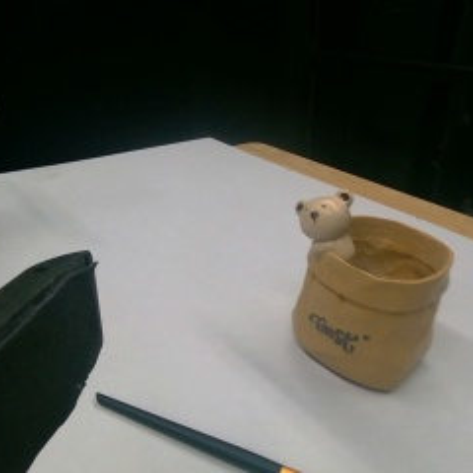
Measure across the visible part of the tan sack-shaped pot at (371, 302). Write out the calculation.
Actual size: about 9.7 cm
Opposite edges: (319, 361), (391, 221)
Apparent size = sqrt((391 - 319)^2 + (361 - 221)^2) = 157 px
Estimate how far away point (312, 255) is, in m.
0.240
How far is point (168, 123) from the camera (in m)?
1.305
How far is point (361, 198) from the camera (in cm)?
50.6
